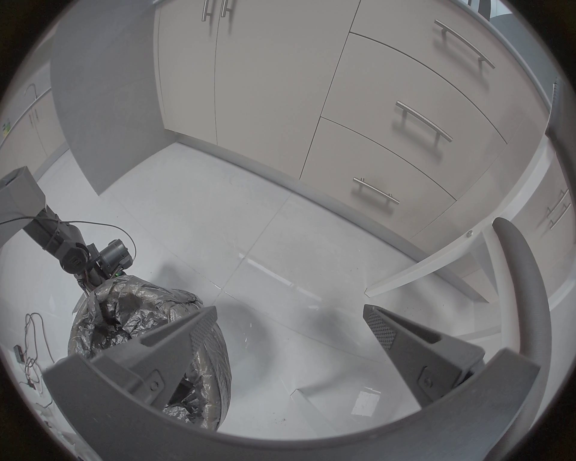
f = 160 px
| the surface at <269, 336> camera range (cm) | 34.6 |
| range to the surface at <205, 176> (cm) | 60.3 |
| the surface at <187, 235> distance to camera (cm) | 44.4 |
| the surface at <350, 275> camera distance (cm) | 49.0 |
